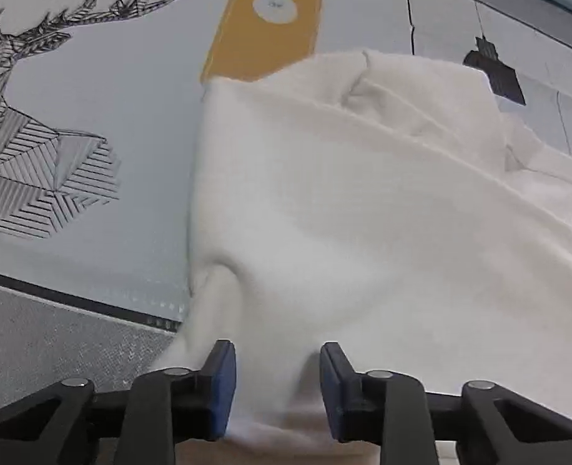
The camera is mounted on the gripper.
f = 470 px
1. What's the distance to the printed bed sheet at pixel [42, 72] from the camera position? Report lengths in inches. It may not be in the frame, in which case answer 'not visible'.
9 inches
